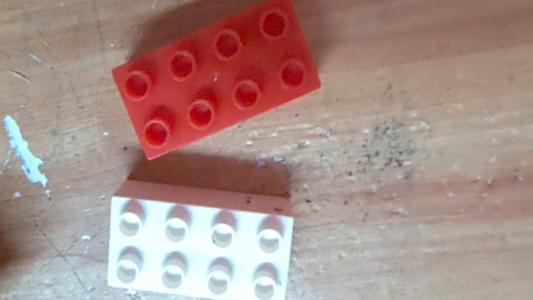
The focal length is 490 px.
Check the length of the red brick at column 217, row 75. Give it in centimeters. A rough figure will do.
about 6cm
For this image, determine the depth of the white brick at column 200, row 251. Give it in centimeters. A rough figure will do.
about 17cm
Give the 3D distance separating the red brick at column 217, row 75 and the white brick at column 200, row 251. Give it in centimeters. A rough figure will do.
about 6cm
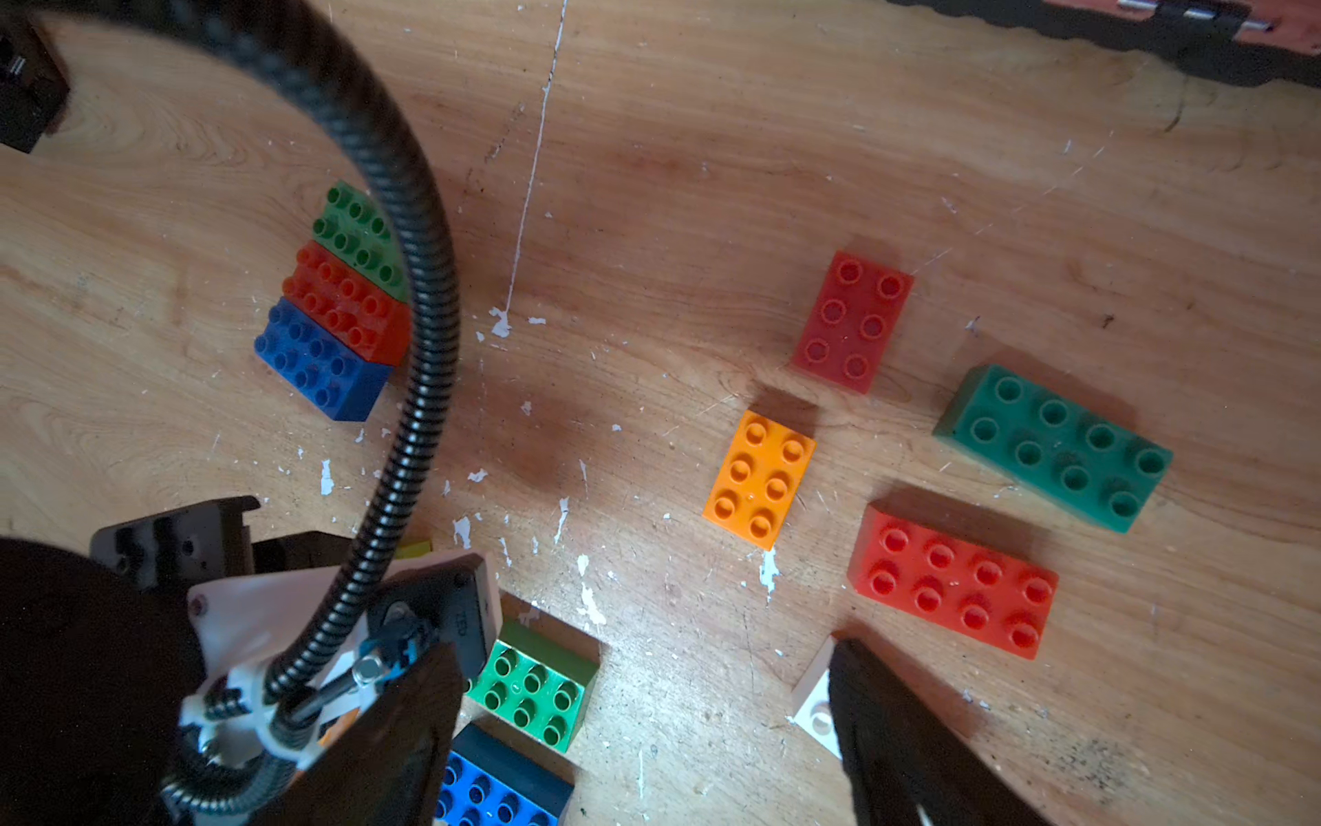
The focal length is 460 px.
Check the length of the orange brick at column 759, row 477. Give it in centimeters. A rough figure will do.
about 5cm
For this image, determine the depth of the dark green brick at column 1055, row 446. Give it in centimeters. A rough figure will do.
about 17cm
Give the 3D distance separating the dark green brick at column 1055, row 446 and the orange brick at column 759, row 477. Give it in centimeters. A rough figure will do.
about 11cm
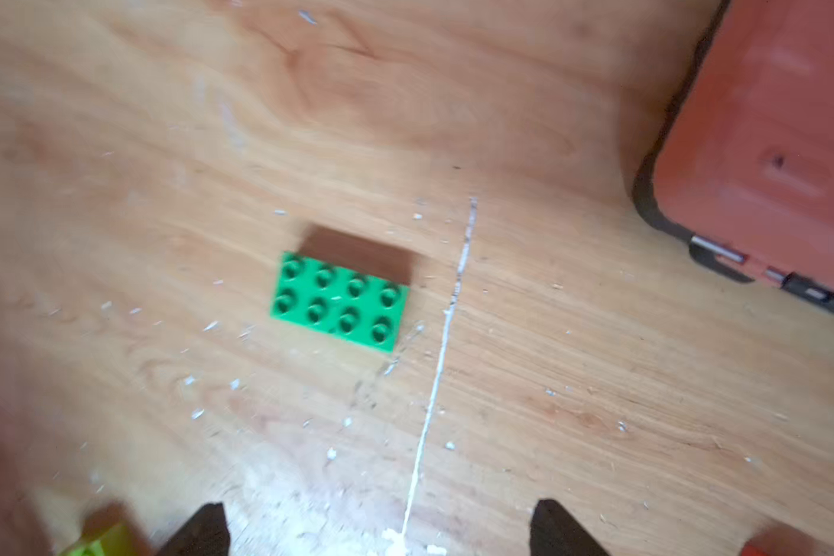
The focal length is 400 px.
Check the length of the dark green brick. Give it in centimeters. A rough figure will do.
about 6cm
For this image, determine the depth of the dark green brick. Give it in centimeters. A rough figure will do.
about 19cm
